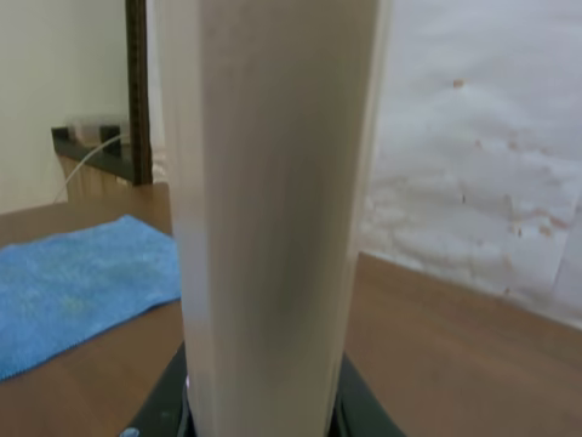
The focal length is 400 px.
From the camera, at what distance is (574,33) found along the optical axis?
0.417 metres

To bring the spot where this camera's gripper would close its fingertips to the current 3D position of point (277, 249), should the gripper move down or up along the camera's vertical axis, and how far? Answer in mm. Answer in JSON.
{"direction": "up", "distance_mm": 31}

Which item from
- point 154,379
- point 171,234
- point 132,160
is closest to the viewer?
point 154,379

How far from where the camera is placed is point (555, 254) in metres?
0.460

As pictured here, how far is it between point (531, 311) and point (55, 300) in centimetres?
56.2

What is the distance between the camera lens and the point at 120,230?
25.83 inches

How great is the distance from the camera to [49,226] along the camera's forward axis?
66.9cm

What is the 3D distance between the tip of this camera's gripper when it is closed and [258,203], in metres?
0.060

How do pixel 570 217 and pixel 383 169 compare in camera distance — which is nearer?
pixel 570 217

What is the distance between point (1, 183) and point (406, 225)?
4.821ft

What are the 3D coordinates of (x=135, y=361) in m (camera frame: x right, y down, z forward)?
(-0.150, 0.137, 0.367)

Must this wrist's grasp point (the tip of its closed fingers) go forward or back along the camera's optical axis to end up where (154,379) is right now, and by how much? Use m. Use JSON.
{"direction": "forward", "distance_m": 0.250}

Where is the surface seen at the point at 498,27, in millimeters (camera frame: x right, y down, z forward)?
(227, -210, 456)

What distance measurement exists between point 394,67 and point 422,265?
0.269 m

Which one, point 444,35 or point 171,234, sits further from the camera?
point 171,234

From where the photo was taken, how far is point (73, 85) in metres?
1.497

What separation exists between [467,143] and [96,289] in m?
0.490

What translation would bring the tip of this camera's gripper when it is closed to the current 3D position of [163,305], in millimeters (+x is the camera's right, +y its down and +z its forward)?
(-144, 68, 362)

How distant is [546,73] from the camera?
1.432 ft

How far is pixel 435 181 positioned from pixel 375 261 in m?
0.141

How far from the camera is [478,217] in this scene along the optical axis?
50.4 centimetres

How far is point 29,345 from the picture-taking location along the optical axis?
37.5 centimetres

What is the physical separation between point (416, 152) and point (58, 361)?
0.482 metres

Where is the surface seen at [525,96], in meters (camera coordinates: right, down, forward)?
(0.252, -0.132, 0.451)

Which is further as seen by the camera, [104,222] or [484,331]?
[104,222]

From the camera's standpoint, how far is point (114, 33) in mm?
1566

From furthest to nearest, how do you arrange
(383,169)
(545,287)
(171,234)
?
(171,234) → (383,169) → (545,287)
